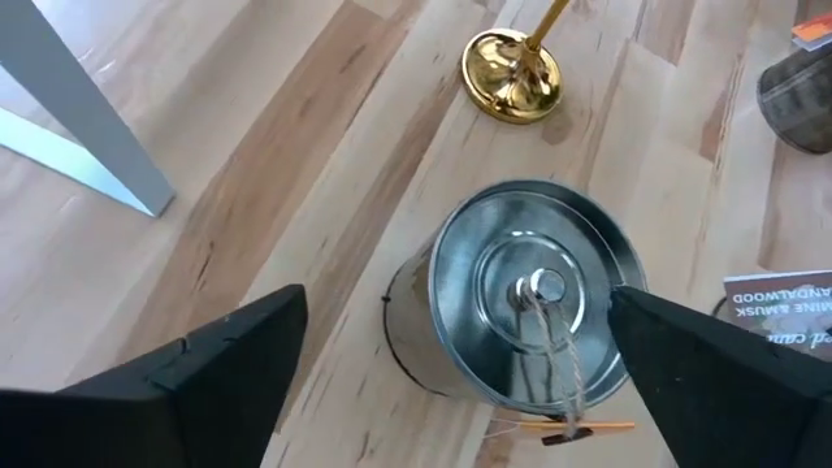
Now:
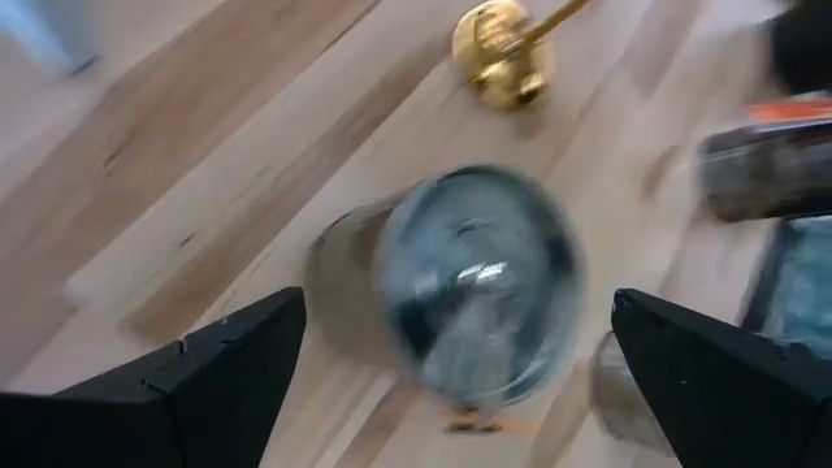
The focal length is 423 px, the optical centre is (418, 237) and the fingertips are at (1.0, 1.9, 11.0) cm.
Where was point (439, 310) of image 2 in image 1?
[499, 328]
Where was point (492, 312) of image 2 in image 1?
[549, 318]
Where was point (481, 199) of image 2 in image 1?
[516, 212]
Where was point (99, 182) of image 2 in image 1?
[196, 294]
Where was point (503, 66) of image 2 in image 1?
[513, 82]
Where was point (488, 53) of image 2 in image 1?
[495, 75]
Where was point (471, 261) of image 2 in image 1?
[519, 274]
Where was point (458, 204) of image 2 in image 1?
[494, 223]
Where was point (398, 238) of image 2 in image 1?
[437, 271]
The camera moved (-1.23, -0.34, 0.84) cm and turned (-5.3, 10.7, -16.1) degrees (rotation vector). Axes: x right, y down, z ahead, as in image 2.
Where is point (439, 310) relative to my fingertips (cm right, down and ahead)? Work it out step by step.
In image 1: (499, 328)
Lens distortion: small
Corrected for the turn = (499, 328) rotated by (5.3, -10.7, 16.1) degrees = (397, 295)
Shift in x = 397 − 439 = -42 px
Pixels from centre = 397 − 418 = -21 px
Depth = (focal length × move right − pixels from centre × move ahead) ÷ shift = (423 × (-1.23) − (-21) × 0.84) ÷ (-42) = (-520.29 − (-17.64)) ÷ (-42) = -502.65 ÷ (-42) = 12.0 cm
Right of the camera = (x − centre x) × depth ÷ focal length = (439 − 418) × 12.0 ÷ 423 = 0.6 cm
Down from the camera = (y − centre y) × depth ÷ focal length = (310 − 237) × 12.0 ÷ 423 = 2.1 cm
From the fingertips = (right, down, depth) − fingertips = (0.6, 2.1, 12.0) − (1.0, 1.9, 11.0) = (-0.4, 0.2, 1.0) cm
Between the fingers? maybe
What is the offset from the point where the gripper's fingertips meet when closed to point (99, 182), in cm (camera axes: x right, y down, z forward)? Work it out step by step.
In image 1: (196, 294)
Lens distortion: small, but the point shifts too little to triangulate reliably
Depth ≈ 16.3 cm
Right of the camera ≈ -12.5 cm
Down from the camera ≈ -2.2 cm
From the fingertips = (right, down, depth) − fingertips = (-12.5, -2.2, 16.3) − (1.0, 1.9, 11.0) = (-13.5, -4.1, 5.3) cm
Between the fingers? no
